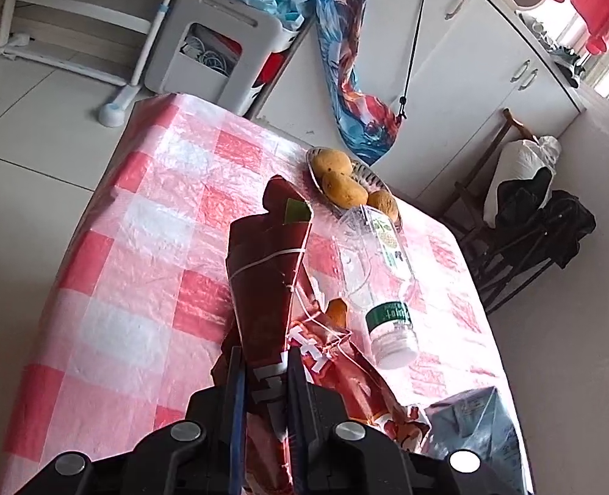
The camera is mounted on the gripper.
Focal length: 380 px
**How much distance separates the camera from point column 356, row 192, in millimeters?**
432 millimeters

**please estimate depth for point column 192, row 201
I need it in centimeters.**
31.4 centimeters

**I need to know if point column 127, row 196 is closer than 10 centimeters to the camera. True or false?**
false

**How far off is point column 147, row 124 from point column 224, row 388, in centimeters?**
33.5 centimeters

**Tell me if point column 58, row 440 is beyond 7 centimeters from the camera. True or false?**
true

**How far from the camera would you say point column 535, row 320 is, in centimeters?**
127.8 centimeters

